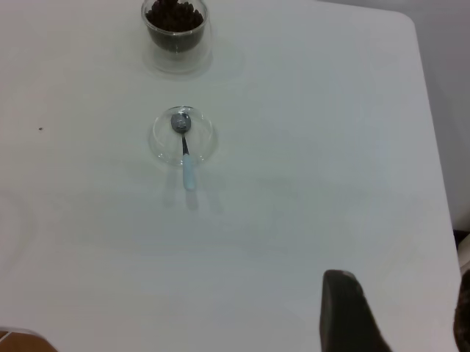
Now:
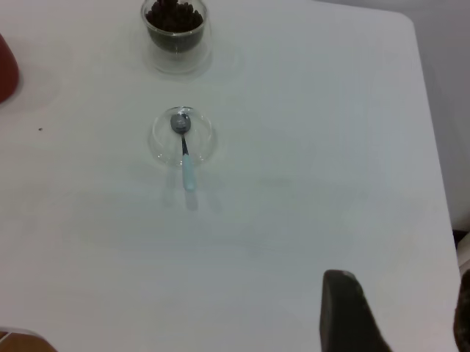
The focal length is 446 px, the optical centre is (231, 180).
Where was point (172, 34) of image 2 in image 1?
[173, 34]
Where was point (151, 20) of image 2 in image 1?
[151, 20]
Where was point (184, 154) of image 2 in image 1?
[185, 154]
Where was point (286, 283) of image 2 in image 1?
[286, 283]
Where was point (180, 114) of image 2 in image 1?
[180, 113]
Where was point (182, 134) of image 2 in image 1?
[182, 134]
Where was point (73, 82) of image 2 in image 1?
[73, 81]
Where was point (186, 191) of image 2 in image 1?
[186, 191]
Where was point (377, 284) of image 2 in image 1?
[377, 284]
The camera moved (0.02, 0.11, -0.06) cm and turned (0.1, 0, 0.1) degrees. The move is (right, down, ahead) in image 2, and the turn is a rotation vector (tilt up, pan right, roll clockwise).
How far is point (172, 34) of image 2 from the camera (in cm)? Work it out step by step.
In image 1: (173, 34)
Lens distortion: small
Without the rotation = (173, 34) rotated by (-0.1, 0, -0.1) degrees = (173, 35)
Shift in x = 173 - 172 = 1 px, too small to triangulate
Depth ~ 56.3 cm
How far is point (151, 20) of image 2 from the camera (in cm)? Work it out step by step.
In image 1: (151, 20)
Lens distortion: small
Without the rotation = (151, 20) rotated by (-0.1, 0, -0.1) degrees = (151, 21)
Shift in y = 21 - 20 = 1 px, too small to triangulate
Depth ~ 56.5 cm
